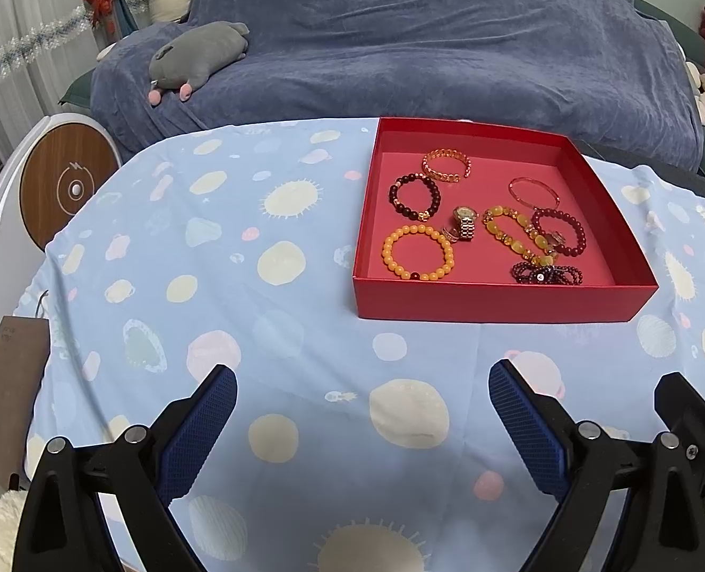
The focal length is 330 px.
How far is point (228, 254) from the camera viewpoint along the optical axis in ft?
0.972

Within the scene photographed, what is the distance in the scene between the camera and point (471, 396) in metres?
0.197

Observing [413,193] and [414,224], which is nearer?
[414,224]

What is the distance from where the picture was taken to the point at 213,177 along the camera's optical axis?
39.1 centimetres

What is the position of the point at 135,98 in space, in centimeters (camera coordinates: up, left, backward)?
(62.3, 74.7, -79.0)

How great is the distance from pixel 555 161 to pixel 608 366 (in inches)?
10.85

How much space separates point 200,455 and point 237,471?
12.5 cm

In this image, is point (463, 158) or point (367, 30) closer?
point (463, 158)

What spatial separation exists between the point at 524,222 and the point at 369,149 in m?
0.215

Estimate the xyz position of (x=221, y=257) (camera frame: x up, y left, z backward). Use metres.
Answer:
(0.026, 0.125, -0.294)

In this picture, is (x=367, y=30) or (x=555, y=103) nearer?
(x=555, y=103)

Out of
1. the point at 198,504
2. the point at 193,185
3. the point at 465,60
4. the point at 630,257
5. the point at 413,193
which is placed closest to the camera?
the point at 198,504

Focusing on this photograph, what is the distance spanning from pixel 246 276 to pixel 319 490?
185 millimetres

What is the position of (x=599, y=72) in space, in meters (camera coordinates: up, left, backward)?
(0.753, -0.885, -0.721)

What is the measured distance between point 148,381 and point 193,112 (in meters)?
0.930

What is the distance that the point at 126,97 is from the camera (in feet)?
2.562

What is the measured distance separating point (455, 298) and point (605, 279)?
0.170m

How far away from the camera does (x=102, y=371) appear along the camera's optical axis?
22.3cm

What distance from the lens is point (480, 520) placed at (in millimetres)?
146

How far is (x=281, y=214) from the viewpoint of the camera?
0.325m

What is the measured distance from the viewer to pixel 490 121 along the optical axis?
2.453 ft

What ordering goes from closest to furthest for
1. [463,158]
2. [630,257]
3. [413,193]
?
[630,257]
[413,193]
[463,158]

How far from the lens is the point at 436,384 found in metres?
0.205
